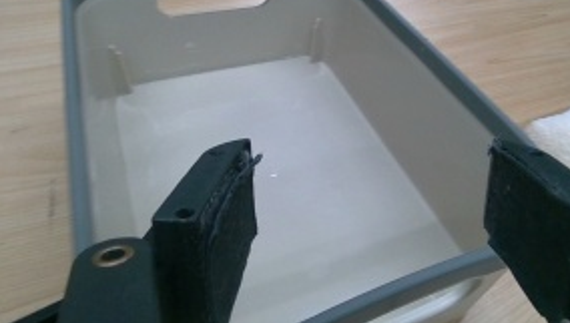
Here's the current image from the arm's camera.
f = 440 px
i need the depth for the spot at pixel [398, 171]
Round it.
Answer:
From where the picture was taken, the spot at pixel [398, 171] is about 30 centimeters away.
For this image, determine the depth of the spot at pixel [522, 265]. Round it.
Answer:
The spot at pixel [522, 265] is at a depth of 8 centimeters.
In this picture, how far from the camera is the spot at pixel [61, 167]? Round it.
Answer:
From the look of it, the spot at pixel [61, 167] is 29 centimeters from the camera.
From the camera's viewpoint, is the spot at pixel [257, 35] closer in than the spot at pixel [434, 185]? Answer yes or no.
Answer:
no
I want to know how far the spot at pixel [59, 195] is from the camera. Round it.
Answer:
The spot at pixel [59, 195] sits 28 centimeters from the camera.
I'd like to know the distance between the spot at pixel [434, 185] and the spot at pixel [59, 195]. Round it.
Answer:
The direct distance between the spot at pixel [434, 185] and the spot at pixel [59, 195] works out to 23 centimeters.
